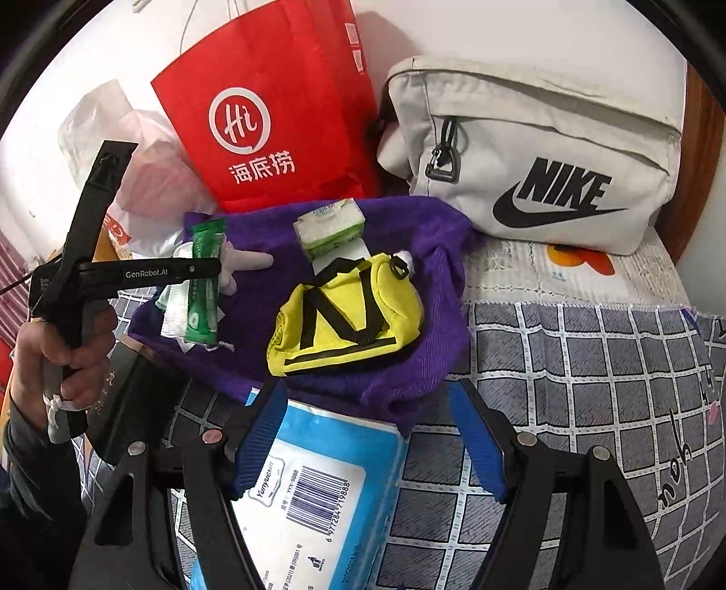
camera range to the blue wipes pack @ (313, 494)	0.107 metres
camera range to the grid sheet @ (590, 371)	0.161 metres
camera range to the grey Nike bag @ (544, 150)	0.172 metres
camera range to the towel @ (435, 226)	0.237 metres
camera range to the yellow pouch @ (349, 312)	0.191 metres
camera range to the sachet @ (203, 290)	0.236 metres
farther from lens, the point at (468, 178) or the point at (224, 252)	the point at (224, 252)
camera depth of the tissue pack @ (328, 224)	0.211 metres
